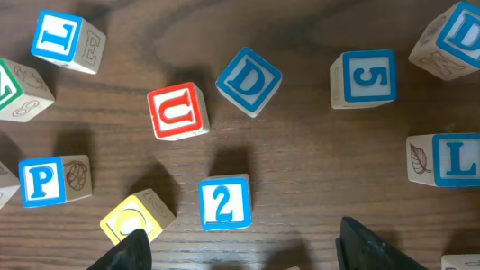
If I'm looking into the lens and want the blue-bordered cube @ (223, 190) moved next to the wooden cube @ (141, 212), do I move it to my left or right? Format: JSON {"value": "right"}
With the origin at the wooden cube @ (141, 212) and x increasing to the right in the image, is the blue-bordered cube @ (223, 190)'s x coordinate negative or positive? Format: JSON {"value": "positive"}
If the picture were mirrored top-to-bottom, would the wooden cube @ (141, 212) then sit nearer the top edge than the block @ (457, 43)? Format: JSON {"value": "yes"}
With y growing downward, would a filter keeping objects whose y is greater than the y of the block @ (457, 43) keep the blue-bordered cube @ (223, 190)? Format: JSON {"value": "yes"}
